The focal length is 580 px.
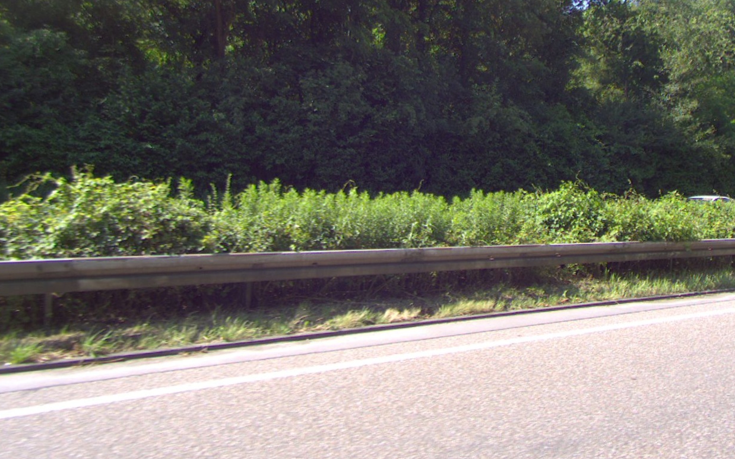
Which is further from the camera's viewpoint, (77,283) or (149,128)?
(149,128)

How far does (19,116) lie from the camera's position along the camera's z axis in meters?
20.3

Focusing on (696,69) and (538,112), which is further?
(696,69)

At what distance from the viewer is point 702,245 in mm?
10747

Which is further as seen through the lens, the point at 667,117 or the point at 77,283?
the point at 667,117

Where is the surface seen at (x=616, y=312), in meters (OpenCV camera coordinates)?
(3.20, 1.03, 7.51)

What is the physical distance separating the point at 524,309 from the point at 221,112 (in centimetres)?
1853

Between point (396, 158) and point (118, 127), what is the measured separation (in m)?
12.0

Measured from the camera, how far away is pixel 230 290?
7.12 metres

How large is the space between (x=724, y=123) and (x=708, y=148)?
4235mm

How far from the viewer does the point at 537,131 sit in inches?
1250

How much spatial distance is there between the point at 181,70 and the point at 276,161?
223 inches

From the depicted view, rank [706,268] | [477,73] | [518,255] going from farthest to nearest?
[477,73]
[706,268]
[518,255]

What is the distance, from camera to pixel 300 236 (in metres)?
6.94

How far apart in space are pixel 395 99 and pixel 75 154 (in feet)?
44.6

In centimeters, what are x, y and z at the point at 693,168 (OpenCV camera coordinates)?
(2146, -388, 3796)

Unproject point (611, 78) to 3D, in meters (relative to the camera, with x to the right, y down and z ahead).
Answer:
(18.43, -10.94, 43.31)

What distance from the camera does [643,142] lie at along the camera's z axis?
3708 centimetres

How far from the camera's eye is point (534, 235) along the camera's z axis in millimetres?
9027

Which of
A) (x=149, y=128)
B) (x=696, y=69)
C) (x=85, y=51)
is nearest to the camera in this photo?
(x=149, y=128)

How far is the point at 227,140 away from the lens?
23595 millimetres

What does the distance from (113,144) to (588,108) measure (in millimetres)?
29962

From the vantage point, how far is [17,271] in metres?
5.41
